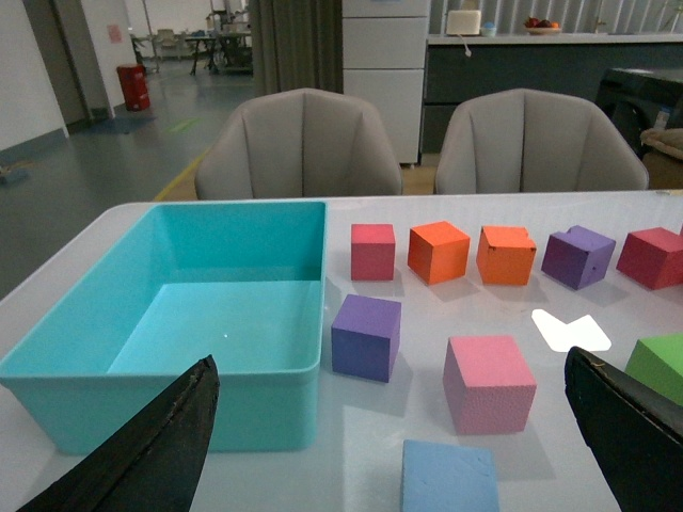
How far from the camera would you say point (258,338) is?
50.2 centimetres
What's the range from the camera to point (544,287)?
57.7 centimetres
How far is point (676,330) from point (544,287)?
15.0 centimetres
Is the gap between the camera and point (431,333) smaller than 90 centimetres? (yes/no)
Yes
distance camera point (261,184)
112.3 centimetres
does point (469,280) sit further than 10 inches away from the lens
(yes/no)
Yes
